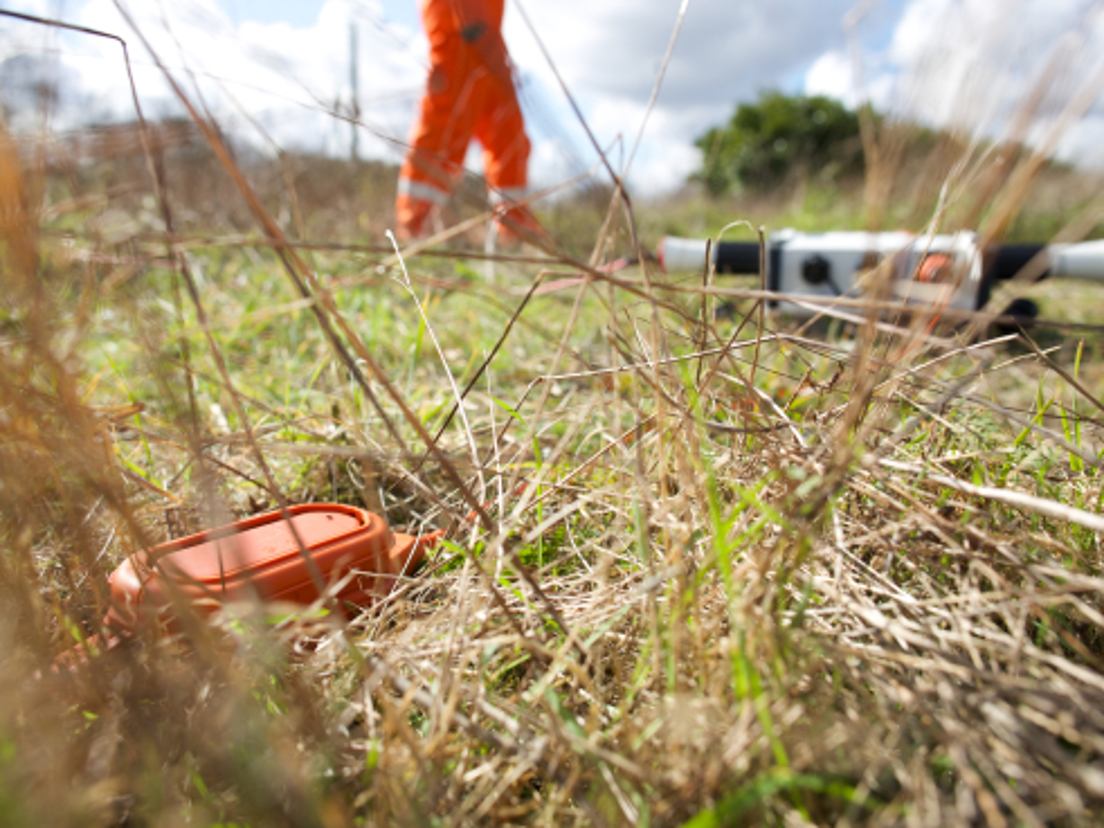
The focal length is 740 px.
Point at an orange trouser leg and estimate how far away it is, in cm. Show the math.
Pixel: (437, 145)
Edge pixels: (408, 235), (462, 61)
Apparent span = √((462 − 408)² + (235 − 61)²) = 182 px
Physical span ≈ 65.0 cm
Depth = focal length × physical span ÷ apparent span = 740 × 65.0 ÷ 182 = 264.3 cm
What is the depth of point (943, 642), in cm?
83.7
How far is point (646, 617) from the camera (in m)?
0.88
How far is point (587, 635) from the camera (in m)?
0.90
